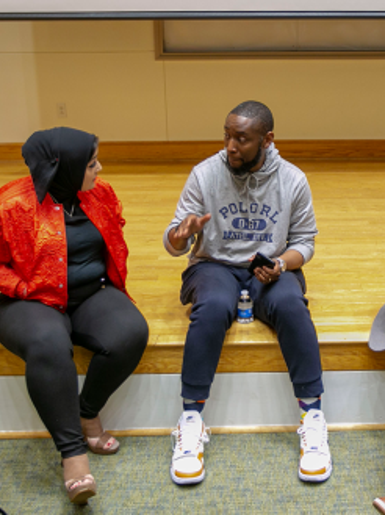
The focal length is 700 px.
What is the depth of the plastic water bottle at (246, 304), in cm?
245.7
